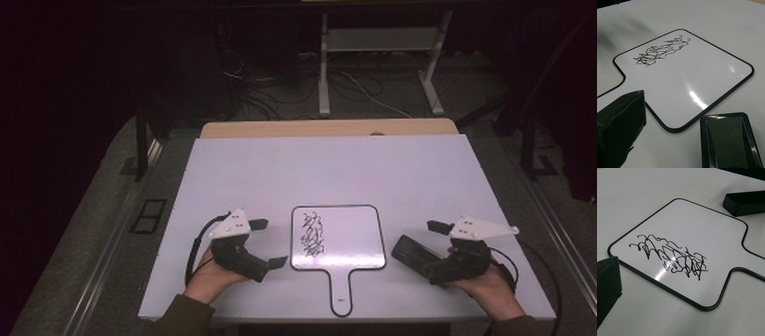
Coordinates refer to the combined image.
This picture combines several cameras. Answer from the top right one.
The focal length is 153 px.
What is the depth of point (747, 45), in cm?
28.8
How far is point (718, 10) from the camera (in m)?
0.41
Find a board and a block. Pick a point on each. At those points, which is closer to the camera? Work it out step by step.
Board: pixel (687, 73), depth ~ 23.7 cm
Block: pixel (729, 142), depth ~ 13.6 cm
Depths: 13.6 < 23.7
Closer to the camera: block
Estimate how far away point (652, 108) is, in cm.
19.5
